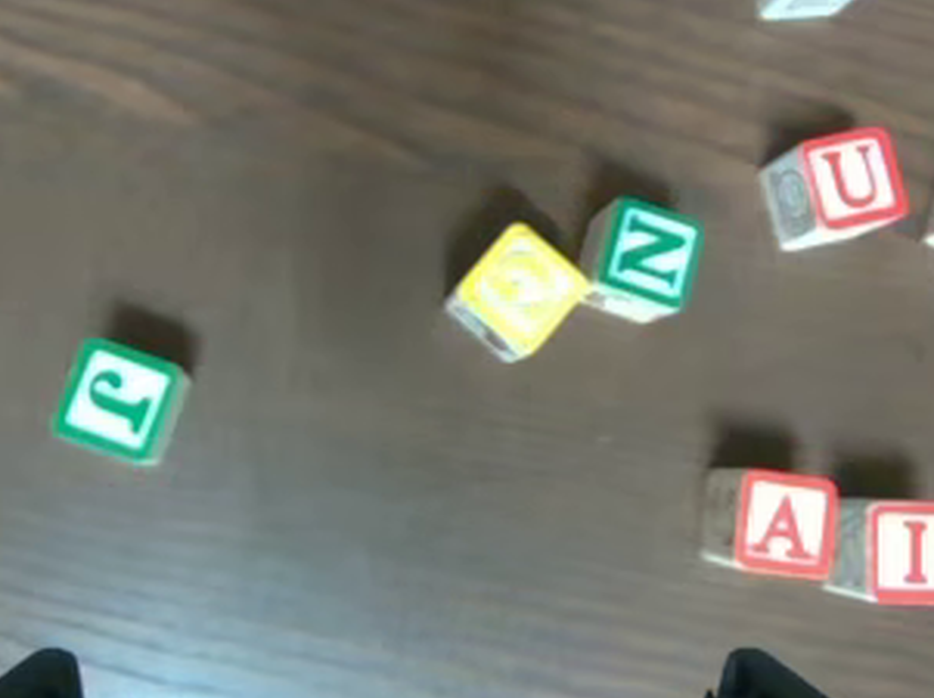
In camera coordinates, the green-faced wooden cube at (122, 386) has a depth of 0.293 meters.
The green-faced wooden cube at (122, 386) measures 0.031 meters across.
